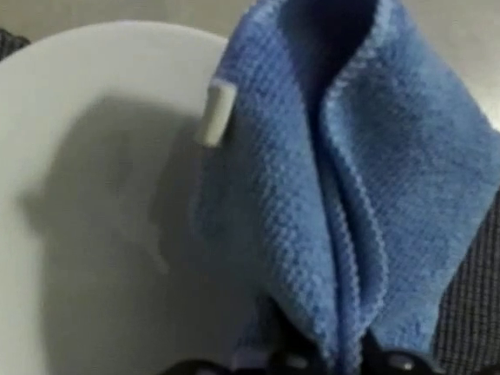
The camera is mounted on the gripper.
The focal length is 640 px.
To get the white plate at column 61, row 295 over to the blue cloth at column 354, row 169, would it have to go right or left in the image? right
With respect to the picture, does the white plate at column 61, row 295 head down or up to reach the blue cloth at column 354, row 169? up
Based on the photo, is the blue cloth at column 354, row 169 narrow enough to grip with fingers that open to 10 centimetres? yes
